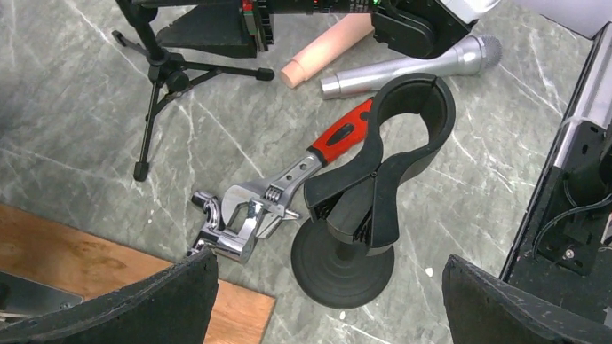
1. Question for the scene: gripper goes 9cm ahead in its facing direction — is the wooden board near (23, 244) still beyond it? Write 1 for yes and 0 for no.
1
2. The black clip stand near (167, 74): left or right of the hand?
left
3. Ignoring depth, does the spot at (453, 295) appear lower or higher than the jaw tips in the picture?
lower
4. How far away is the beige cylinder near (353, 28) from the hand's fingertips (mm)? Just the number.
418
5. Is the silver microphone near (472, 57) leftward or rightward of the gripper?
right
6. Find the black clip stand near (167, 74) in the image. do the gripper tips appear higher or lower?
lower
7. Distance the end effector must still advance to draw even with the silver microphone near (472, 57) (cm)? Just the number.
37.1
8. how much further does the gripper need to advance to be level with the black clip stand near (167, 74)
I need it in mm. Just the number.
305
